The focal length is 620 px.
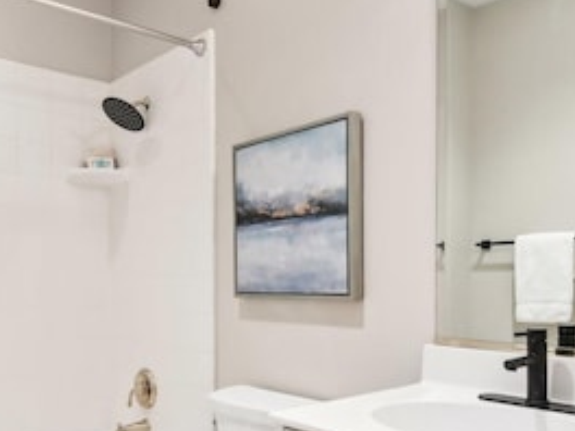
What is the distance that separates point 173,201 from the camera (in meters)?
2.42

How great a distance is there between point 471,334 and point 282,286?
0.63 meters

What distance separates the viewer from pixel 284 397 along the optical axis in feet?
6.16

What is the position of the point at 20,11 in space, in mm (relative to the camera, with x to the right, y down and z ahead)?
(-1126, -844, 2594)

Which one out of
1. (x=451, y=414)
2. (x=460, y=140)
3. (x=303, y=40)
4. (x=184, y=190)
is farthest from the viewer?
(x=184, y=190)

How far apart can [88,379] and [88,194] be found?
2.73ft

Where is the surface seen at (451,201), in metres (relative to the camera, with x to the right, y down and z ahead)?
(0.40, -0.03, 1.60)

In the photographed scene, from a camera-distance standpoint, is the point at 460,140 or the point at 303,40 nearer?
the point at 460,140

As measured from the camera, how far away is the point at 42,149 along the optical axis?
261 centimetres

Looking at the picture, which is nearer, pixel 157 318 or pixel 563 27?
pixel 563 27

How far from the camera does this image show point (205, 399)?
2.17 metres

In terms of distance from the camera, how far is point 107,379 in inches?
105

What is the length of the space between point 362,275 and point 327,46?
684 mm

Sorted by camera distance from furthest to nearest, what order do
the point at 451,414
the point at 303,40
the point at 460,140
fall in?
the point at 303,40
the point at 460,140
the point at 451,414

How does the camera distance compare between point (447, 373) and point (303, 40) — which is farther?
point (303, 40)

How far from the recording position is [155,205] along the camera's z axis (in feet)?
8.24

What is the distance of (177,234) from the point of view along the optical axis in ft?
7.81

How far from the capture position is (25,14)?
260cm

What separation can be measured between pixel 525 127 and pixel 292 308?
84cm

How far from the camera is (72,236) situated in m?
2.66

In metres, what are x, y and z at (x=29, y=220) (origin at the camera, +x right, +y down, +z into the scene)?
(-1.10, 0.03, 2.54)

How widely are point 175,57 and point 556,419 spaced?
1863 millimetres

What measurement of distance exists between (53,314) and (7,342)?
0.23 meters
